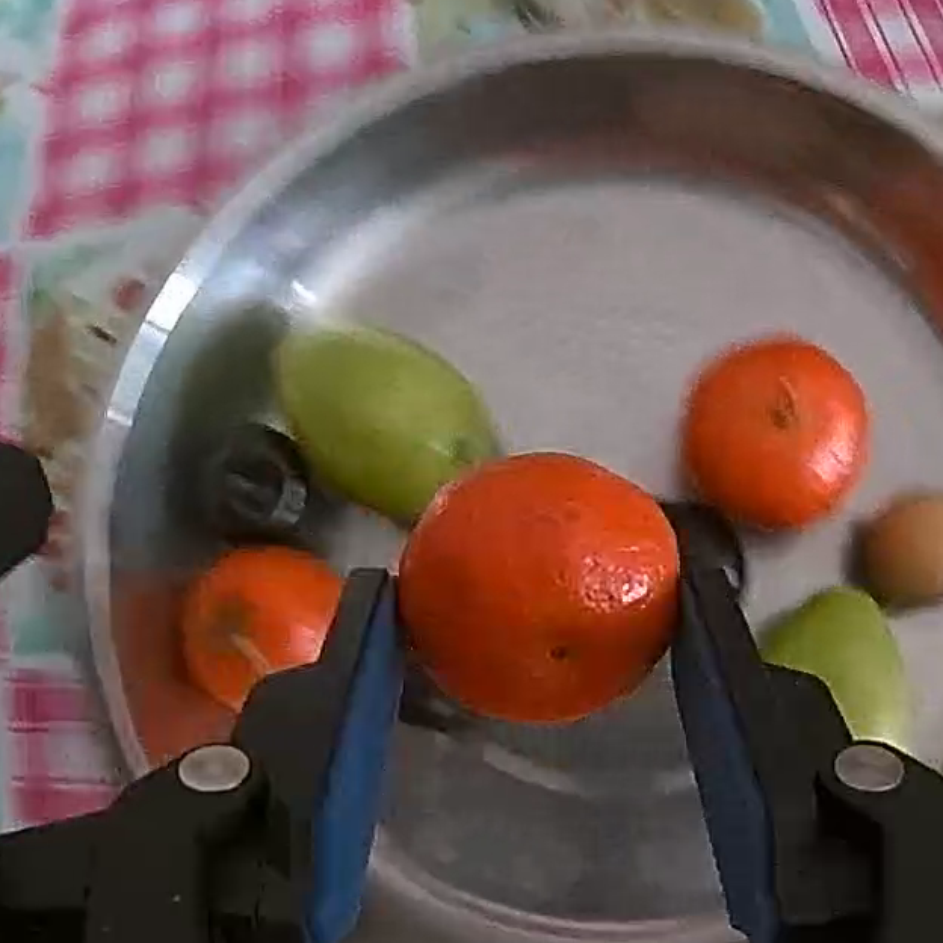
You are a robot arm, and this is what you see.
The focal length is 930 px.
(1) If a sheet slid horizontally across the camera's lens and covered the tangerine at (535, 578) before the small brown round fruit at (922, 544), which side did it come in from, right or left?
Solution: left
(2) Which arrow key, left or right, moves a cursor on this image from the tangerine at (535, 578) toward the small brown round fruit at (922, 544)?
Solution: right
